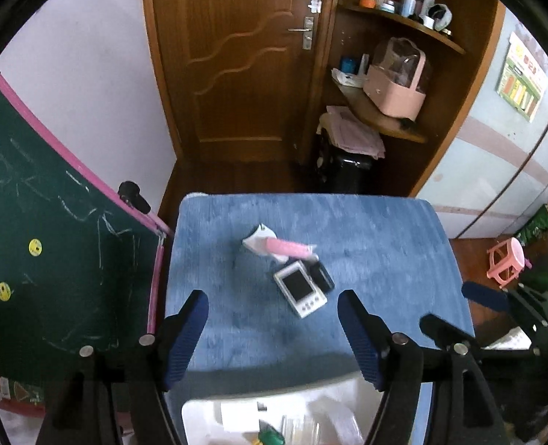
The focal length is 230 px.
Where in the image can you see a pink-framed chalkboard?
[49, 268]

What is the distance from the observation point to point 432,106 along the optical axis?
613 mm

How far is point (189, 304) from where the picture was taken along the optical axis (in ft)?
0.313

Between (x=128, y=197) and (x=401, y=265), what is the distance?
0.640m

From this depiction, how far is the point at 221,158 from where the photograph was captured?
4.859ft

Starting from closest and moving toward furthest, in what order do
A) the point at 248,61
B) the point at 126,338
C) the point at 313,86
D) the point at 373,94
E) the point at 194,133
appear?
the point at 126,338 < the point at 373,94 < the point at 248,61 < the point at 313,86 < the point at 194,133

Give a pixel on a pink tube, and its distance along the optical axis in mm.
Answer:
[288,248], 395 mm

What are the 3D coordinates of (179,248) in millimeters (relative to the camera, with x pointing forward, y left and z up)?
(419, 186, -51)

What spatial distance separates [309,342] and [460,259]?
1561 millimetres

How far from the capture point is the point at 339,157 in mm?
1031

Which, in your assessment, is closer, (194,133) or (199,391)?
(199,391)

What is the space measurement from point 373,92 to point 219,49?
0.762 m

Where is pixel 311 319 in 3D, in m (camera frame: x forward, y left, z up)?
(0.360, -0.065, -0.165)

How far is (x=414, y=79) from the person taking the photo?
1.902 feet

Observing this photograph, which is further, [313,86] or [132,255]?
[313,86]

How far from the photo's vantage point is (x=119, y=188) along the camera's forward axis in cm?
45.6

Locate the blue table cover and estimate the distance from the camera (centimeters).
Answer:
(233, 321), 35.1 centimeters

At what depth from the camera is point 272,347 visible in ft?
1.083

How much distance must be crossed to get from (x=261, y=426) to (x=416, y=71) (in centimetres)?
105.3

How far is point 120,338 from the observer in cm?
35.2
